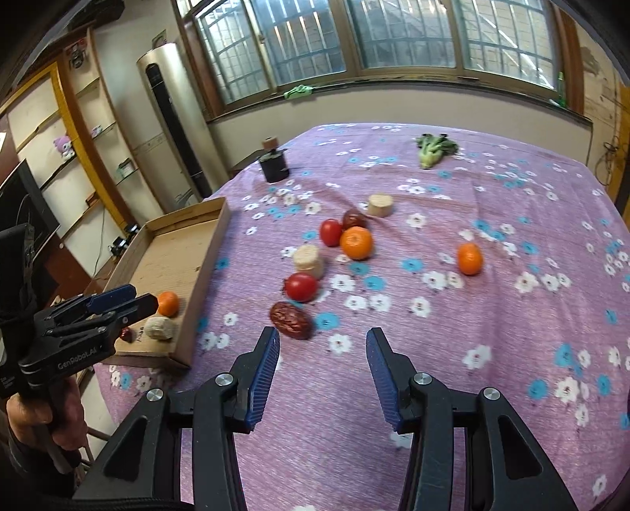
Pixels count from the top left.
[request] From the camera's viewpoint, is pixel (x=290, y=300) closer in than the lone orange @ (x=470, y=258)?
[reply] no
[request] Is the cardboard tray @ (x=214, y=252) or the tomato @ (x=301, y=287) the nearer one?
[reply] the tomato
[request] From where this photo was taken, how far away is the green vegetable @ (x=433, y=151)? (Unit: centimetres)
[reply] 40.6 cm
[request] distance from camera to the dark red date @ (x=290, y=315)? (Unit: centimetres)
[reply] 21.4 cm
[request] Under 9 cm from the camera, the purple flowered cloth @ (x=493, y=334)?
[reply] no
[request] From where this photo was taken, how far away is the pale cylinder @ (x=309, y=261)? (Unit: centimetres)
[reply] 24.9 cm
